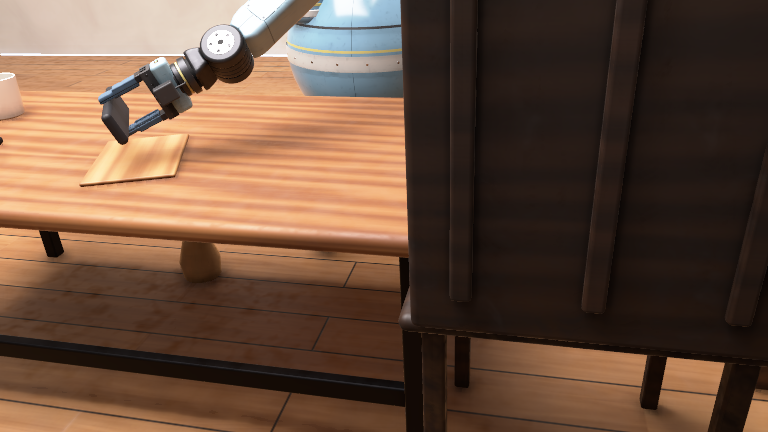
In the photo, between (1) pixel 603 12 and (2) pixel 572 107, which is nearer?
(1) pixel 603 12

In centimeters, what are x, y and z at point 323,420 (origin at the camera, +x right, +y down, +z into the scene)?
(-11.8, 39.8, 122.3)

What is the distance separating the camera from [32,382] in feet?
4.468

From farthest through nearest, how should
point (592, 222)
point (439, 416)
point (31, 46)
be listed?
point (31, 46) > point (439, 416) > point (592, 222)

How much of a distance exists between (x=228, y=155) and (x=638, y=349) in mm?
791

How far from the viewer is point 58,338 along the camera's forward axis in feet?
4.918

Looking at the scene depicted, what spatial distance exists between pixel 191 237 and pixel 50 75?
143.86 inches

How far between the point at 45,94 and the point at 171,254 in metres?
0.541

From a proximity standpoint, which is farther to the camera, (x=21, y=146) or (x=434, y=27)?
(x=21, y=146)

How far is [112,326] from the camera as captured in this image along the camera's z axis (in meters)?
1.532

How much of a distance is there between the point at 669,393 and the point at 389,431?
1.841 ft

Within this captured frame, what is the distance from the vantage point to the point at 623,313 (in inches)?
26.10

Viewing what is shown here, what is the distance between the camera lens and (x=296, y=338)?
57.35 inches

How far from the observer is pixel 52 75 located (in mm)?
3965

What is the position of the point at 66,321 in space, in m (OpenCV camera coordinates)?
(-0.789, 0.262, 1.560)

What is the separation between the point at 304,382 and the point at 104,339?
0.660 meters

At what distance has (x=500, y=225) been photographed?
0.648 metres

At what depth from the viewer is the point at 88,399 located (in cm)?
130.6

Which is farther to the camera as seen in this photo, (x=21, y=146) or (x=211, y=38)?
(x=21, y=146)

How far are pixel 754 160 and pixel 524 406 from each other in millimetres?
793

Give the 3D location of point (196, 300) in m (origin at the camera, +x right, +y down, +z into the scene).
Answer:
(-0.483, 0.218, 1.617)

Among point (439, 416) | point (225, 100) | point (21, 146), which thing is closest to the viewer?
point (439, 416)

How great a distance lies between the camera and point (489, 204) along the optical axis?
0.640 m
